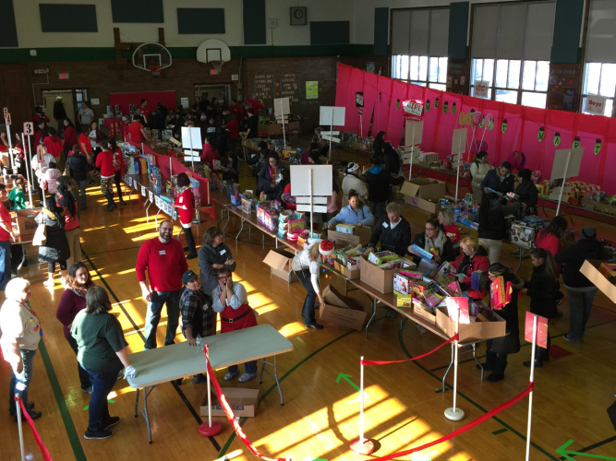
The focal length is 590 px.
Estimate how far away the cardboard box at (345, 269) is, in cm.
758.2
